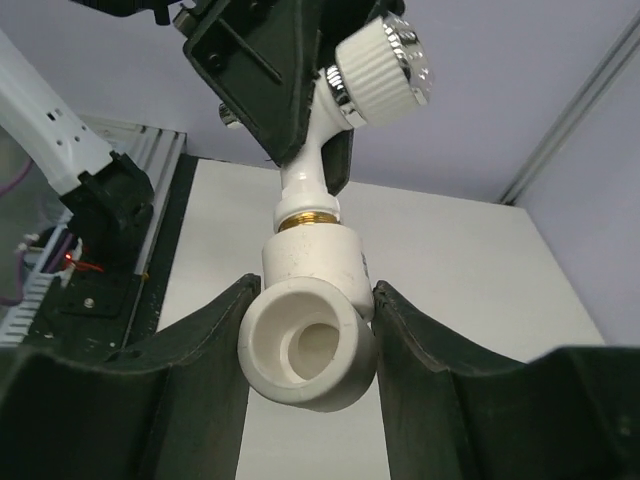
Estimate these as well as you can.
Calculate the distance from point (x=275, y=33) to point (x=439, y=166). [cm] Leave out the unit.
71.6

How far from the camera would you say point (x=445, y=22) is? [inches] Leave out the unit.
24.5

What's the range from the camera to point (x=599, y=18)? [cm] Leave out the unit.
62.9

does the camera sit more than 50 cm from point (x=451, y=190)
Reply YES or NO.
YES

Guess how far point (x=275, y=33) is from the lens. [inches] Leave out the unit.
6.7

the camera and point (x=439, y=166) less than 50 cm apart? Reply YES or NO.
NO

